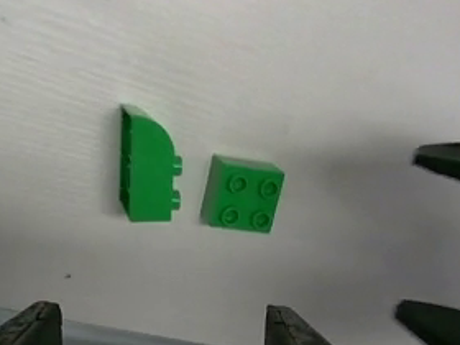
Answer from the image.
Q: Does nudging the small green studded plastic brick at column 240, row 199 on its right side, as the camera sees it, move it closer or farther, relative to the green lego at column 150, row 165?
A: closer
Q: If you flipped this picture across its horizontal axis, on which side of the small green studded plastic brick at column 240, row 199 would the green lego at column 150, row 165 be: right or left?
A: left
